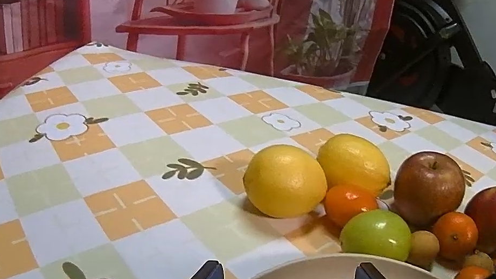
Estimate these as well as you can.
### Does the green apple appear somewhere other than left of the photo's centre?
yes

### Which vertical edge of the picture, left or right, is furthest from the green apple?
left

